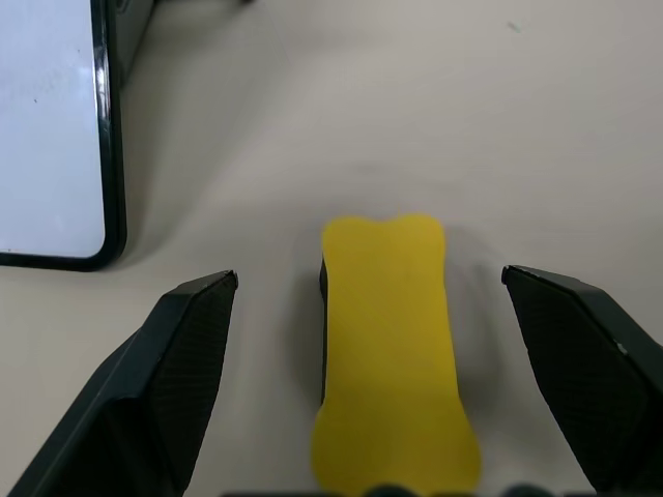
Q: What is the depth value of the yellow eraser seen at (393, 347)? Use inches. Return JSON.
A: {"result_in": 3.9}
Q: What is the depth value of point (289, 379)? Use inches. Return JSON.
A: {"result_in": 4.5}
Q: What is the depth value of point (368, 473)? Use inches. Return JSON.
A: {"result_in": 3.3}
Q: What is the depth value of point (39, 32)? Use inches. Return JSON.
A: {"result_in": 4.8}
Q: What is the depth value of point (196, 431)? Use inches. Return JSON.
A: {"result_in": 2.9}
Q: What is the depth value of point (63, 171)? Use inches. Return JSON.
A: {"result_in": 5.0}
